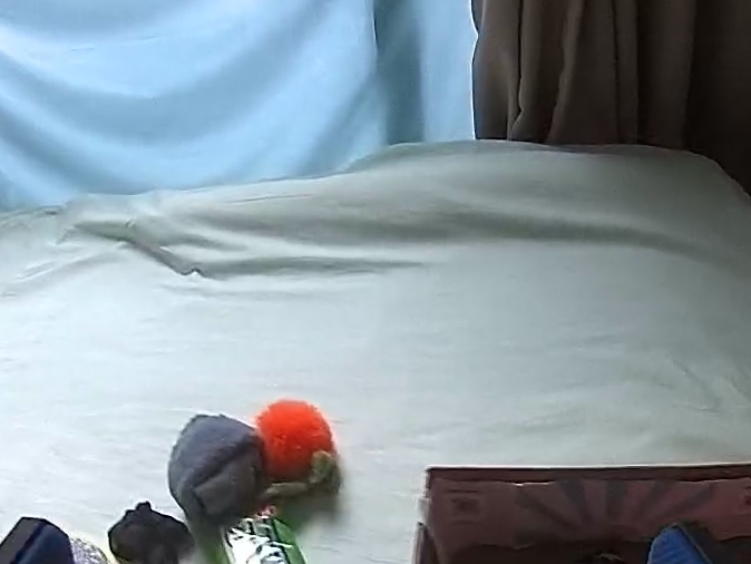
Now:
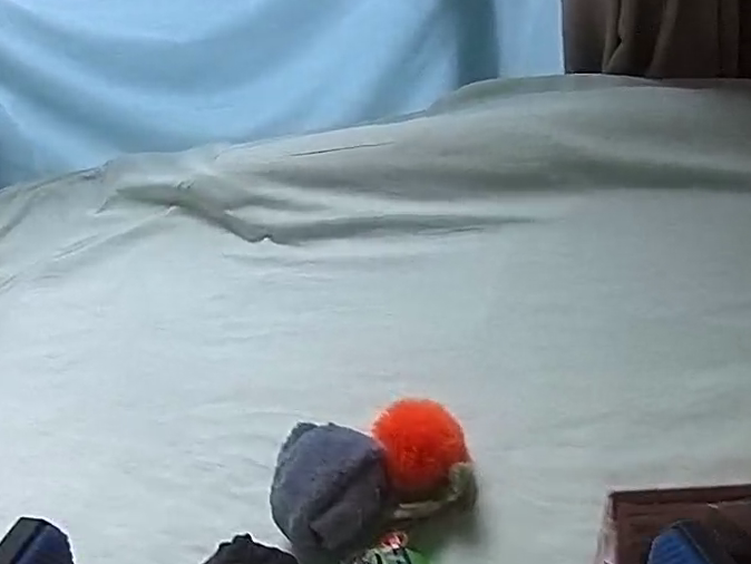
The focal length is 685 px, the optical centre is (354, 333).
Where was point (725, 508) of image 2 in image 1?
[532, 489]
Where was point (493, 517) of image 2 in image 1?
[352, 502]
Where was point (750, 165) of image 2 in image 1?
[625, 219]
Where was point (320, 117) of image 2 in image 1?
[265, 170]
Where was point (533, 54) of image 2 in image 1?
[454, 120]
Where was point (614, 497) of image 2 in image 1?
[431, 472]
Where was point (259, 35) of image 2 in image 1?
[211, 95]
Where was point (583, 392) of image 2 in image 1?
[442, 405]
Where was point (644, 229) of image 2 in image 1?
[518, 273]
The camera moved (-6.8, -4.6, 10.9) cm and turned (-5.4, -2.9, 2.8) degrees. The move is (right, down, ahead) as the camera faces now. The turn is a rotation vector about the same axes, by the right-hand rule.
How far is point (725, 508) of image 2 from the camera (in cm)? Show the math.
Match in image 1: (532, 489)
Lens distortion: too large to triangulate
Depth by eye: about 35.4 cm
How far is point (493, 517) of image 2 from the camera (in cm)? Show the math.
Match in image 1: (352, 502)
Lens distortion: too large to triangulate
Depth by eye: about 48.1 cm
